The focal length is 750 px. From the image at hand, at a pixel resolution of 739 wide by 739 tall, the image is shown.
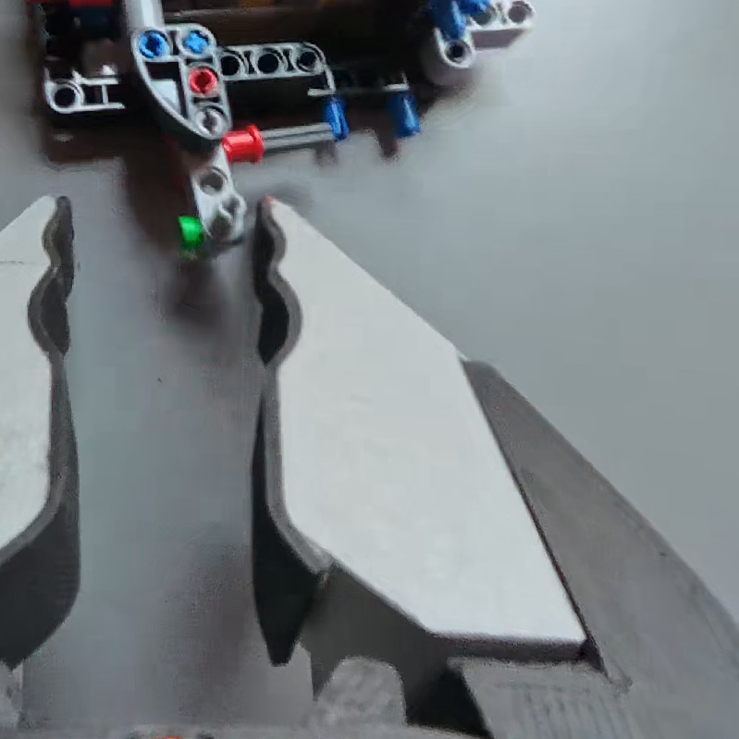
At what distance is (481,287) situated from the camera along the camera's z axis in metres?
0.170

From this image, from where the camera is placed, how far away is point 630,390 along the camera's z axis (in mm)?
178

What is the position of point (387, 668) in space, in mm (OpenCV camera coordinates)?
(1, 23, 66)

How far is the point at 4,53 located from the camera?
0.457 ft

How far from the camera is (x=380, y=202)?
164mm

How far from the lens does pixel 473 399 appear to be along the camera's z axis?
0.096 meters

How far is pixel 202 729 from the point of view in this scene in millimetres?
140

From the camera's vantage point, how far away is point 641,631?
7.6 cm

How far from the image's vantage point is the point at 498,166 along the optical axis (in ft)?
0.573

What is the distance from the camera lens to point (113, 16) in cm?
13.2
